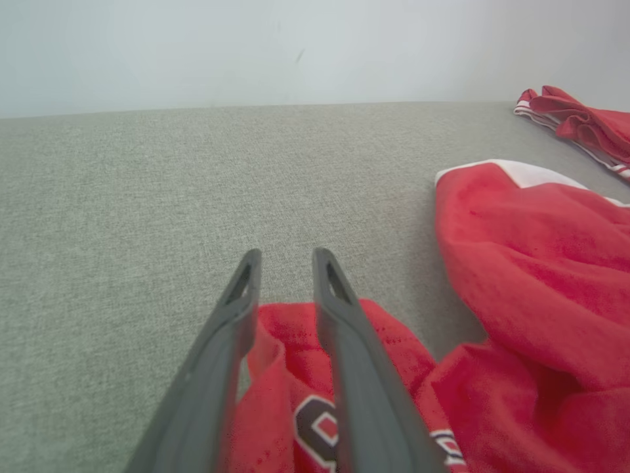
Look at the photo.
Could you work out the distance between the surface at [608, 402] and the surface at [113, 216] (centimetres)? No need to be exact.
~21 cm
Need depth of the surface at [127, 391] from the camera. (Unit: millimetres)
~107 mm
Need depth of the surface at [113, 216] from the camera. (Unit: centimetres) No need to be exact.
~16 cm
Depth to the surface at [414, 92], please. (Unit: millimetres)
~564 mm
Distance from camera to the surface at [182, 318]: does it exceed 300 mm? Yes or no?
no
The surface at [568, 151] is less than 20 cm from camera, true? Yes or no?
no
